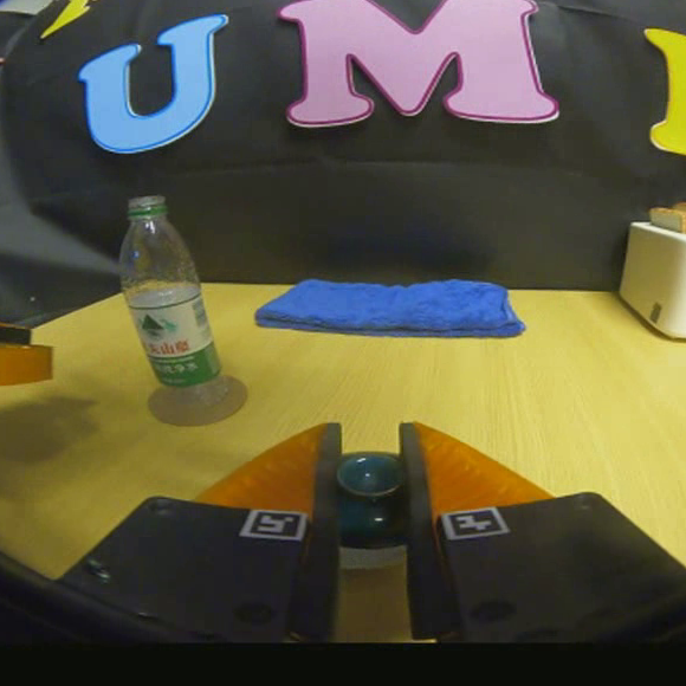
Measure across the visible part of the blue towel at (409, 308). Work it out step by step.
True span: about 35.7 cm
Endpoints: (263, 307), (511, 309)
Apparent span = sqrt((511 - 263)^2 + (309 - 307)^2) = 248 px
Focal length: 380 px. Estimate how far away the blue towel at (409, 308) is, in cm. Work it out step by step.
Distance = focal length * true span / apparent span = 380 * 35.7 / 248 = 54.7 cm
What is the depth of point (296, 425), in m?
0.304
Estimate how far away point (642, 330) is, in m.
0.431
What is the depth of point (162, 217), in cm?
26.6
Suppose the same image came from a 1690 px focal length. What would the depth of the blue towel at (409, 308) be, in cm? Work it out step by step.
Distance = focal length * true span / apparent span = 1690 * 35.7 / 248 = 243.3 cm
